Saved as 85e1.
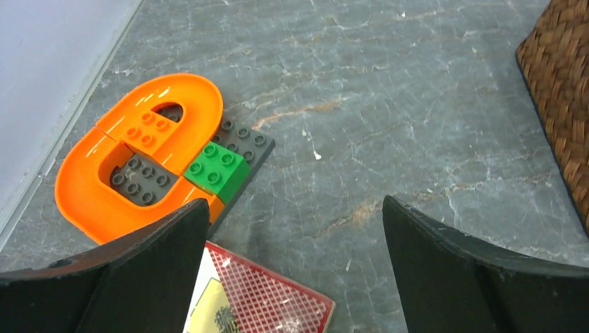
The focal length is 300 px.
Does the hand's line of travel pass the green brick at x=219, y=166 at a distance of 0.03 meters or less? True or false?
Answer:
false
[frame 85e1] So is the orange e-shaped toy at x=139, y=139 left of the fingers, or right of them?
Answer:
Left!
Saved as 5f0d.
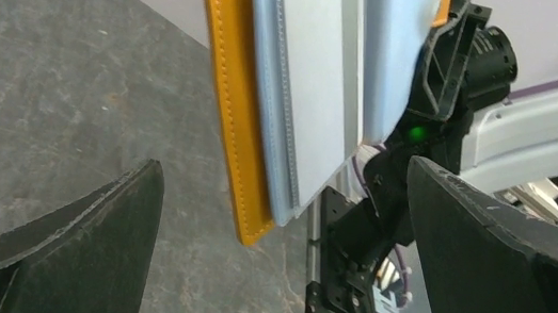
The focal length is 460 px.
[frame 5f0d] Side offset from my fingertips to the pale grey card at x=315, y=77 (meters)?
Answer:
Looks like 0.011 meters right.
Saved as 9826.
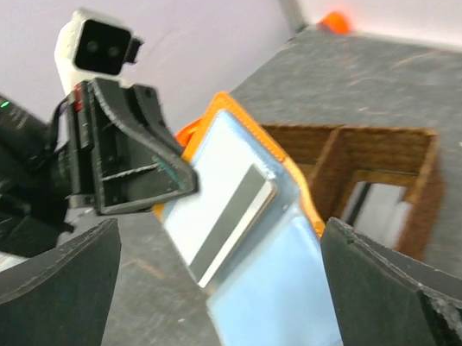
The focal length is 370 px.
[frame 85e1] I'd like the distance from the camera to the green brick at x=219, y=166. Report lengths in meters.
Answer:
It's roughly 0.207 meters from the lens.
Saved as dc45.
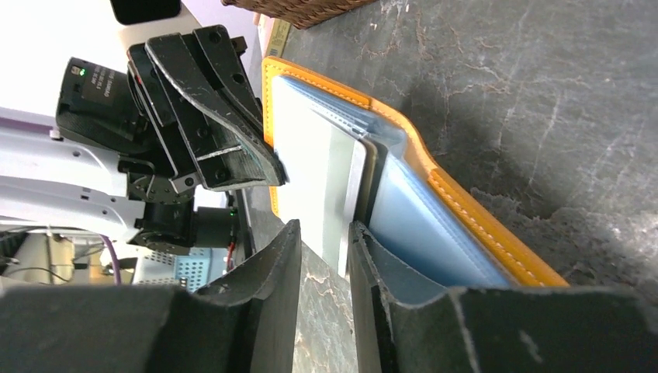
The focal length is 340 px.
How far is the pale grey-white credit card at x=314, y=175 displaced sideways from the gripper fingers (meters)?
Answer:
Roughly 0.004 meters left for the pale grey-white credit card at x=314, y=175.
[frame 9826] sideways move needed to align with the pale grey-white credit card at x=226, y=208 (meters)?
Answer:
0.003 meters right, more or less.
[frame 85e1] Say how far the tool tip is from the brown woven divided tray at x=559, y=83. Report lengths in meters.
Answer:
Approximately 0.207 meters.
